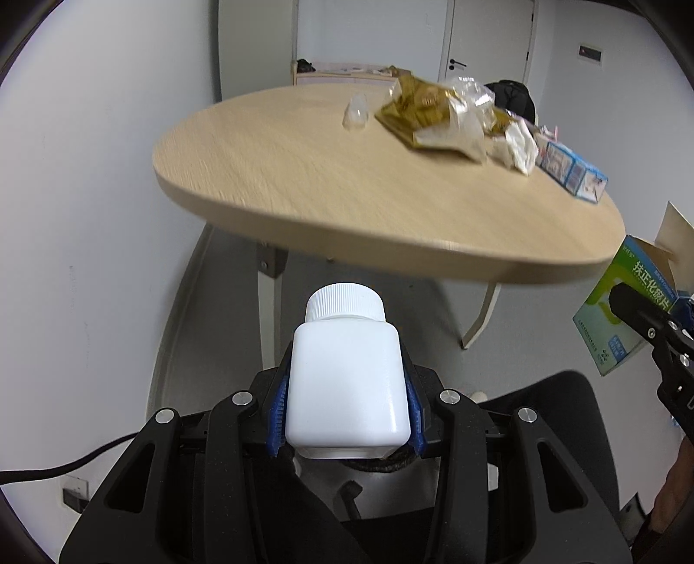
Distance of the round wooden table at x=304, y=182 from the lens? It may not be in the frame, in which case answer "none".
160 mm
Can you tell me which is farther away, the surface at x=364, y=233 or the white plastic bottle? It may not be in the frame, in which case answer "none".
The surface at x=364, y=233
